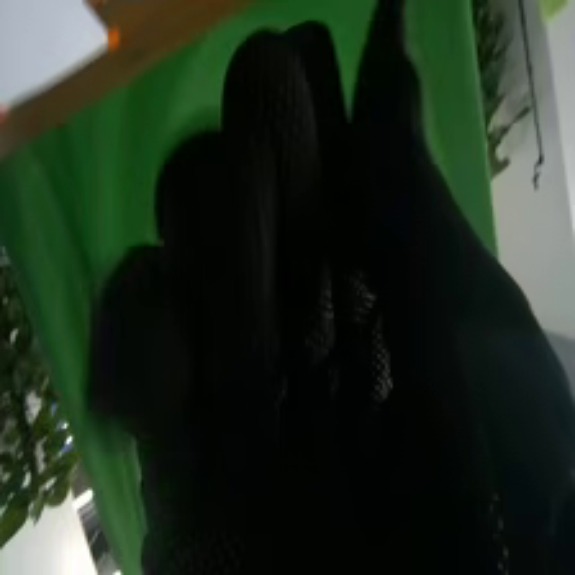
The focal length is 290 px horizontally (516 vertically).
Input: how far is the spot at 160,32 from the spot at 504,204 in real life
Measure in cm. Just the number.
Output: 324
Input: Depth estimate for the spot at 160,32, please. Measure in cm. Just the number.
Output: 37
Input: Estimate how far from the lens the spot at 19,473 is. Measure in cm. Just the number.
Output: 242
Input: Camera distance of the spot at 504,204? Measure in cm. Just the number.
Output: 274
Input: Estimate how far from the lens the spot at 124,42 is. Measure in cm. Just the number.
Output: 35
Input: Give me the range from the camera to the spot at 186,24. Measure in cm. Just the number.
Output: 38
